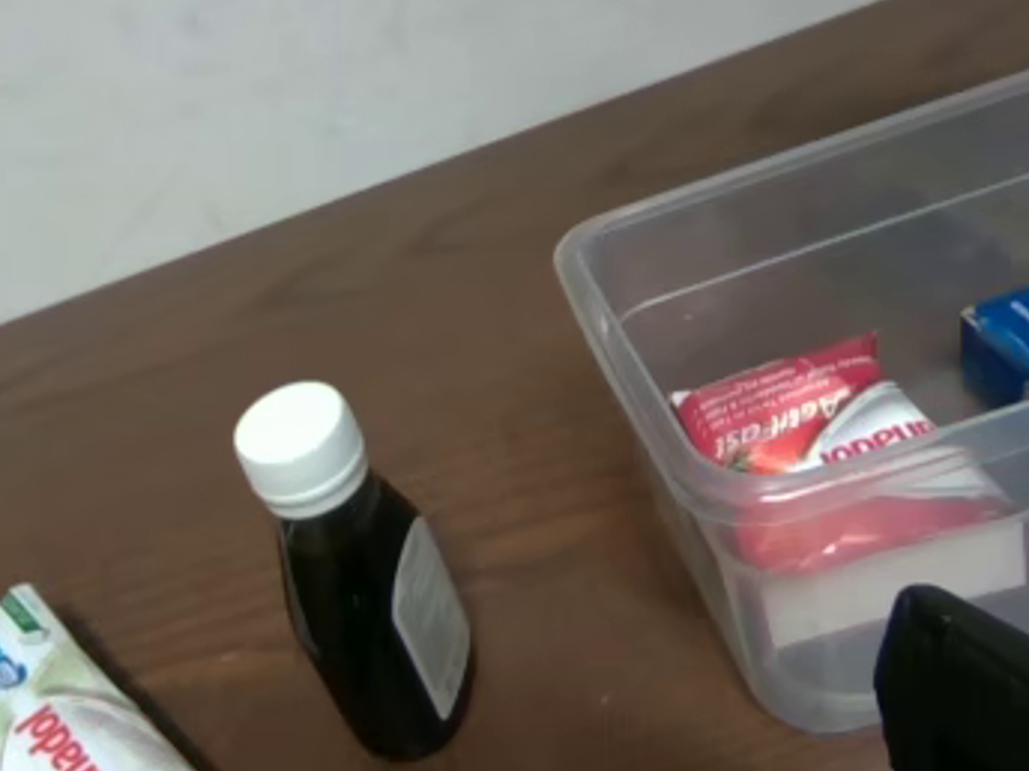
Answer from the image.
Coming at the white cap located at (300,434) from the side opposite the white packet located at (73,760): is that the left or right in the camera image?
right
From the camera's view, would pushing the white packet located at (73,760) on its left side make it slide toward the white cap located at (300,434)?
yes
